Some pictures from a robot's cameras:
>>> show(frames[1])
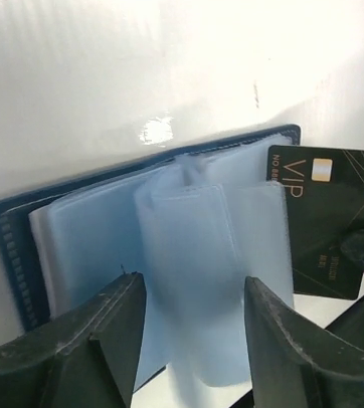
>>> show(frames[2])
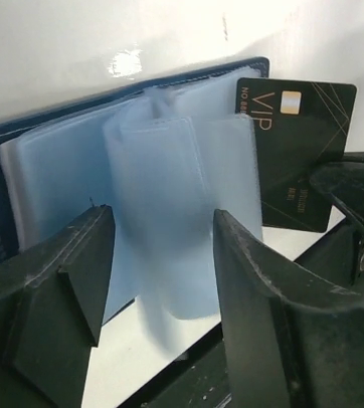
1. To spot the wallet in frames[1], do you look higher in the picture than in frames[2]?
no
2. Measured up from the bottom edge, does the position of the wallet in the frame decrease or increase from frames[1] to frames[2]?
increase
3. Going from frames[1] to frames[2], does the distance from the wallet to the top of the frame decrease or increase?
decrease
